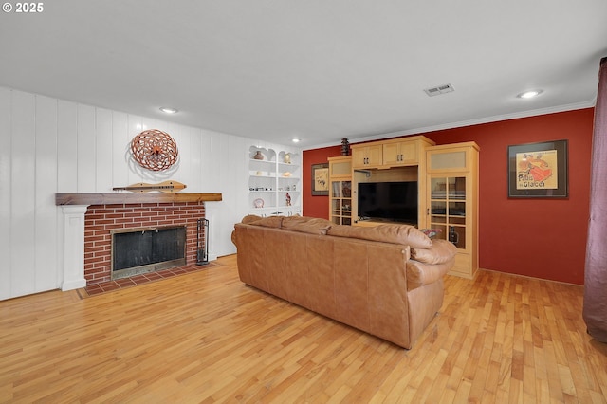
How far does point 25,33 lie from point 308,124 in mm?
3247

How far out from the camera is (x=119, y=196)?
3602 mm

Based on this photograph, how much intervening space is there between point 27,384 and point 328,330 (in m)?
2.07

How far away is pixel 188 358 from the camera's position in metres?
1.96

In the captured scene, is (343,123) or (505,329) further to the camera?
(343,123)

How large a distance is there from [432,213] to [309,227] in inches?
95.9

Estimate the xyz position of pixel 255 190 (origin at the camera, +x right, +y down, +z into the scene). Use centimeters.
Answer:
(-102, -25, 569)

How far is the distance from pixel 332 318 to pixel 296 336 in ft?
1.29

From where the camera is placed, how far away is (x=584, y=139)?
3.36 metres

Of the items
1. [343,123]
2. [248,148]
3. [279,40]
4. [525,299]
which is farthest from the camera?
[248,148]

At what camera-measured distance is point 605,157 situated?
2.07m

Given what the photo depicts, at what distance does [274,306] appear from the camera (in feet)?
9.27

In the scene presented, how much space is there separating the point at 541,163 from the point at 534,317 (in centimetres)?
217

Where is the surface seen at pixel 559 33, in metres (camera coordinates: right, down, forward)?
(1.80, -1.19, 1.88)

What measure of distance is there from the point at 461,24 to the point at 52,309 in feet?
14.5

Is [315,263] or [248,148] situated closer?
[315,263]

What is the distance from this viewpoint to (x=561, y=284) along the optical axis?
3.48 metres

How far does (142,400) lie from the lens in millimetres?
1546

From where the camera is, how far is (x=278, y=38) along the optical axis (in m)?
1.97

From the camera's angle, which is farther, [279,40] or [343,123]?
[343,123]

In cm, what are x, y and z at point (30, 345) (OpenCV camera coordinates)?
(-215, 113, 211)

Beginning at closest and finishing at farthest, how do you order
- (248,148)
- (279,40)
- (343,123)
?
1. (279,40)
2. (343,123)
3. (248,148)

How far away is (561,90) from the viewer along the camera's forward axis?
2938 mm
